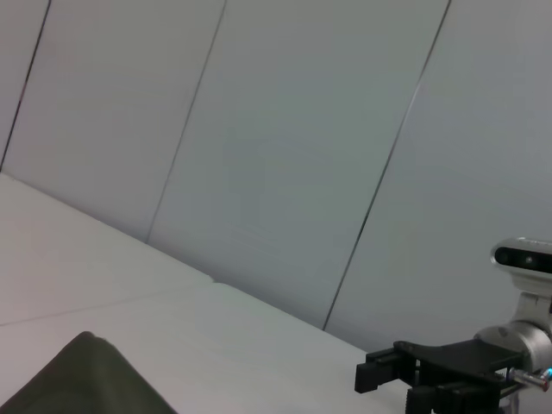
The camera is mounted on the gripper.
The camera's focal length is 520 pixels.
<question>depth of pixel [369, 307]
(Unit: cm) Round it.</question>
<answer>87 centimeters.</answer>
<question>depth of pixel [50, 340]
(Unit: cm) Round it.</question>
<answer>52 centimeters.</answer>
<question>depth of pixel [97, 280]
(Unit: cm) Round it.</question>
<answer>72 centimeters.</answer>
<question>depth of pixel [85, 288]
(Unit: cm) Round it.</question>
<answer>68 centimeters.</answer>
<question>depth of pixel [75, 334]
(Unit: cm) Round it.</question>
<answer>55 centimeters.</answer>
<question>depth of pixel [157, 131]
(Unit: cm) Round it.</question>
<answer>100 centimeters.</answer>
